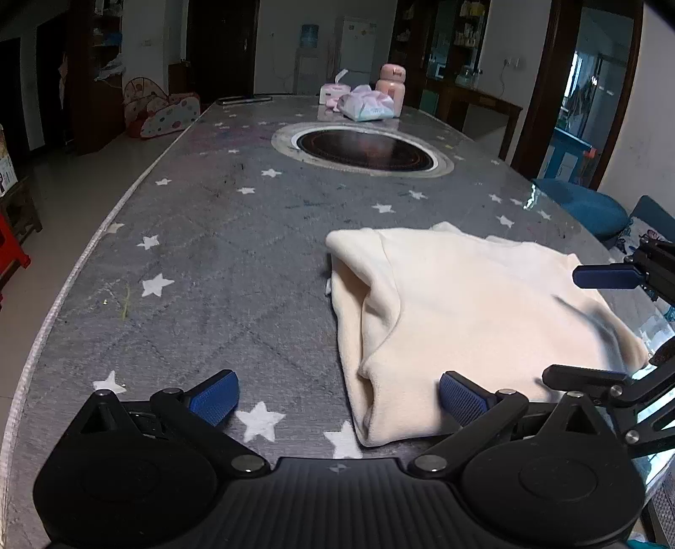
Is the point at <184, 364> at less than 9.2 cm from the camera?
No.
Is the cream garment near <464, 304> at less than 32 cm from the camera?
Yes.
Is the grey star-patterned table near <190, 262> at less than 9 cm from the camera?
No.
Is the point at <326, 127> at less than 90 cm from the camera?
Yes.
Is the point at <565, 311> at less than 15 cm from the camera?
No.
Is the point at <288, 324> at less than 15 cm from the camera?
No.
